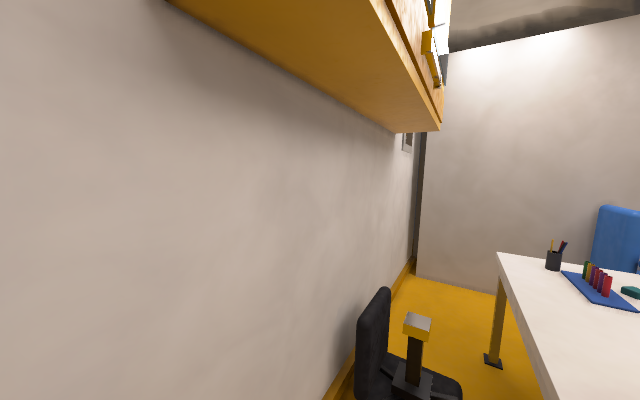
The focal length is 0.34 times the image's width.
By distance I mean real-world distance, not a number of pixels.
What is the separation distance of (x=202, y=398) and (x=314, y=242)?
604 millimetres

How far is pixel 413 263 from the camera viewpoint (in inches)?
129.15

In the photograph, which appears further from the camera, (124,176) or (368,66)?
(368,66)

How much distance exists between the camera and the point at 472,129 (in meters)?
2.424

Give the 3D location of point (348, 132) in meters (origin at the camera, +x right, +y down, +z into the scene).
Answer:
(0.150, -0.355, 1.230)

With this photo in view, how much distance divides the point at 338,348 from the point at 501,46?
2.981 meters

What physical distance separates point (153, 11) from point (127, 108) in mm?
197

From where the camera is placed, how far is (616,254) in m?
1.743

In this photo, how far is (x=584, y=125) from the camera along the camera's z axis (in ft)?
6.601

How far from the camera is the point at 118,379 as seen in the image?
0.449m

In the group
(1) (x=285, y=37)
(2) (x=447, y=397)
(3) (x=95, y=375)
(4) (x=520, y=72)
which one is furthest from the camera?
(4) (x=520, y=72)

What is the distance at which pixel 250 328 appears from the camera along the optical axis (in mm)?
740

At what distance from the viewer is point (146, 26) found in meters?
0.439

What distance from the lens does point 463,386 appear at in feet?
4.632

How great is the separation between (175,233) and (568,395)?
3.250 feet

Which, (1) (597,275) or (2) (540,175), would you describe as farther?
(2) (540,175)

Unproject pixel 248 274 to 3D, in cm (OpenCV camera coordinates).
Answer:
(-21.8, 22.7, 71.3)

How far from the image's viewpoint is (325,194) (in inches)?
42.41

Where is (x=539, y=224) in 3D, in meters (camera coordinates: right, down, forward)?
(2.089, 0.233, 2.227)

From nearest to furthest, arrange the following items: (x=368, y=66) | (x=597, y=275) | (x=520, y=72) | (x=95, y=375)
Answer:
1. (x=95, y=375)
2. (x=368, y=66)
3. (x=597, y=275)
4. (x=520, y=72)

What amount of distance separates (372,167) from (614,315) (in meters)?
1.230

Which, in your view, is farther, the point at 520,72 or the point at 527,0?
the point at 520,72

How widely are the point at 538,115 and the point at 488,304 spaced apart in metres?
1.846
